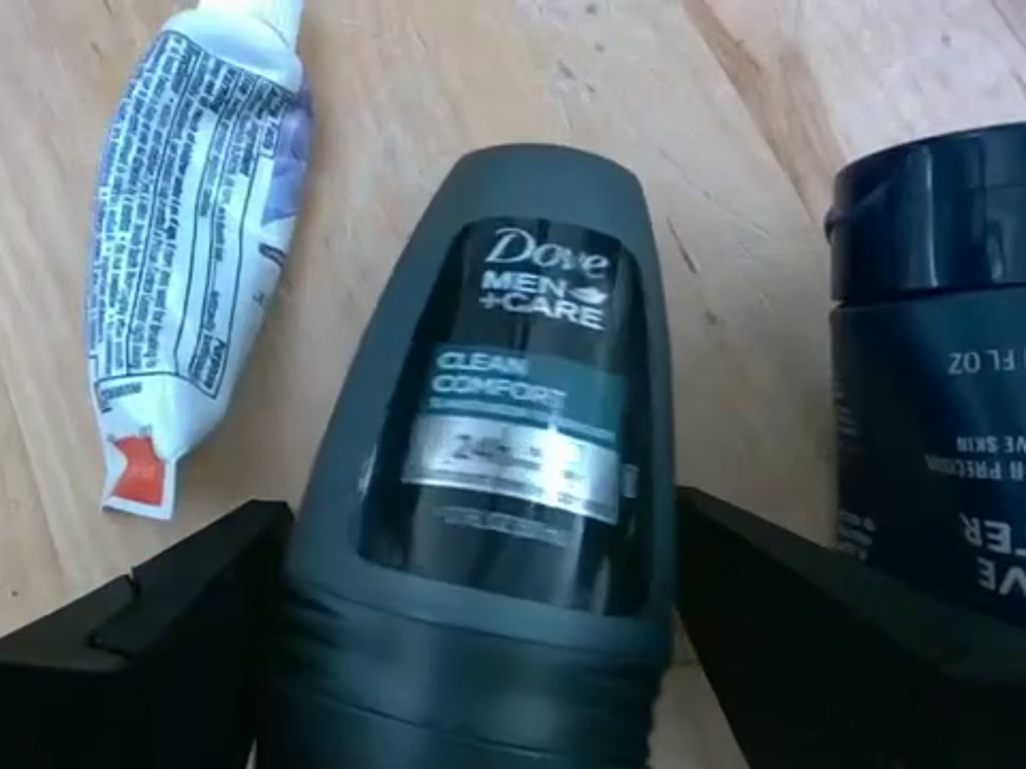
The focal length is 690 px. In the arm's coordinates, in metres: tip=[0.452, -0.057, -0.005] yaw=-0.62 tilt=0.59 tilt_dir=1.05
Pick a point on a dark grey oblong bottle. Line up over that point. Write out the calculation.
Dark grey oblong bottle: at (475, 629)
Going straight down, the gripper lands at: (480, 512)
Error right in the image ≈ -0.001 m
Error up in the image ≈ -0.014 m
Image right, in the arm's axes = (cos(yaw), sin(yaw)) = (cos(-0.62), sin(-0.62)) = (0.814, -0.581)
Image up, in the arm's axes = (-sin(yaw), cos(yaw)) = (0.581, 0.814)
Move = error right × image right + error up × image up = -0.001 × (0.814, -0.581) + (-0.014) × (0.581, 0.814) = (-0.009, -0.011) m
Target = tip + move = (0.452, -0.057) + (-0.009, -0.011) = (0.443, -0.068) m
Distance to move = √((-0.009)² + (-0.011)²) = 0.014 m
Lined up before moving (within 0.02 m)? 0.014 < 0.02, so yes
